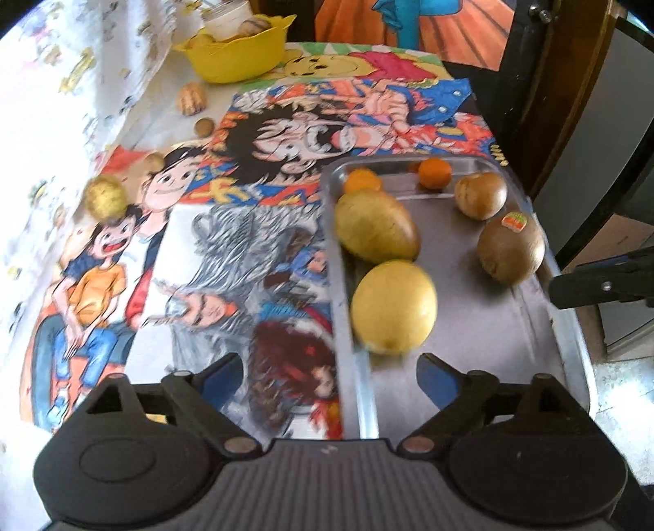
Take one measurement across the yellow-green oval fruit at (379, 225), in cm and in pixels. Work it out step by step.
True size ≈ 5.8 cm
Opposite edges: (335, 230), (413, 222)
Apparent size = √((413 - 335)² + (230 - 222)²) = 78 px
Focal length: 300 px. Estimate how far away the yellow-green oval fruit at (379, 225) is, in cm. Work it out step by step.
Depth = focal length · true size / apparent size = 300 · 5.8 / 78 = 22.3 cm
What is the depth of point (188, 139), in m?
0.348
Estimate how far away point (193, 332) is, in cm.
21.0
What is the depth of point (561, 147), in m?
0.633
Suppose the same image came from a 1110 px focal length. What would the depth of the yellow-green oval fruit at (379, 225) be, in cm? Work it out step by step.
Depth = focal length · true size / apparent size = 1110 · 5.8 / 78 = 82.5 cm
